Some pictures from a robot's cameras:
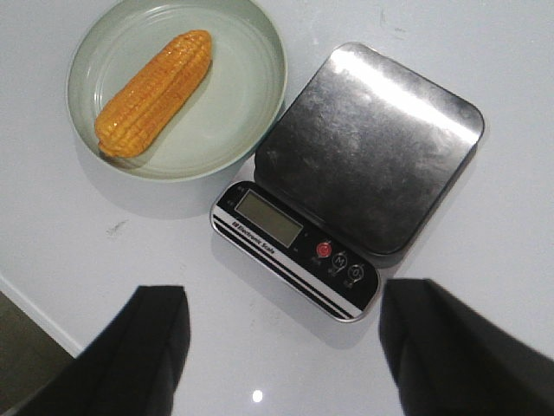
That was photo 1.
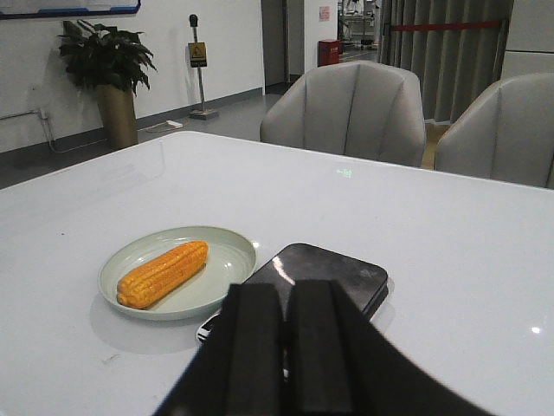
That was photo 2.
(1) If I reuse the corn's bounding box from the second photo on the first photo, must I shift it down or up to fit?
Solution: up
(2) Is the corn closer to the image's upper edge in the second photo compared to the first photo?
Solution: no
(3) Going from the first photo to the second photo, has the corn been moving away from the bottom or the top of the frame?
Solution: the top
